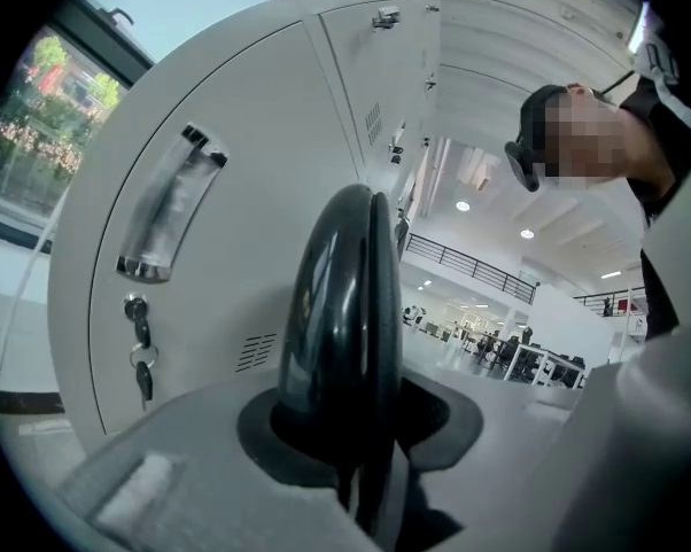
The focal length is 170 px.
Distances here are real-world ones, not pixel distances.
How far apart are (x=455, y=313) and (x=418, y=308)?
161.4 cm

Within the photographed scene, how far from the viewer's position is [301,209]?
0.197m

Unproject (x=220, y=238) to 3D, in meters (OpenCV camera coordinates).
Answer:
(-0.101, -0.030, 0.123)

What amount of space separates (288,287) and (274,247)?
7.5 cm

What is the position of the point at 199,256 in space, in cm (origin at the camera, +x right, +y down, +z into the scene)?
(-11.3, -1.5, 11.2)

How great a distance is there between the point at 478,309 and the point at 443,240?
3285 millimetres

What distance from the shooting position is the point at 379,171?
1.196 feet

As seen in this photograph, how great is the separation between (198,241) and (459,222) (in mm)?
7980

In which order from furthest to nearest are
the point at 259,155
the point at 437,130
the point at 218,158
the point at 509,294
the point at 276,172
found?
1. the point at 509,294
2. the point at 437,130
3. the point at 276,172
4. the point at 259,155
5. the point at 218,158

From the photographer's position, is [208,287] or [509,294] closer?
[208,287]

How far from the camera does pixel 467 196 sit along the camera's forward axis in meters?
5.150

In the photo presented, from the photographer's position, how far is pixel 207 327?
13.9 cm

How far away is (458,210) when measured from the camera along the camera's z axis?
239.52 inches

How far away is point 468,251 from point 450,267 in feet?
3.341

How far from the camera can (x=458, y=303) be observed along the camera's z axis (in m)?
6.562

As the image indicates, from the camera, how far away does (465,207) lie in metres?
5.563

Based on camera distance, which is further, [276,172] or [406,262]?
[406,262]

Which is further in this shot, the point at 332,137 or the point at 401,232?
the point at 401,232

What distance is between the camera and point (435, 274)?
6.633 m

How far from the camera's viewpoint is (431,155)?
4.001 metres

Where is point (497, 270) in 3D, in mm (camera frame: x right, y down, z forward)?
(6096, -212, 5605)

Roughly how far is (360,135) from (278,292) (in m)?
0.273

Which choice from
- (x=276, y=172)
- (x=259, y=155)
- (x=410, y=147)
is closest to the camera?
(x=259, y=155)
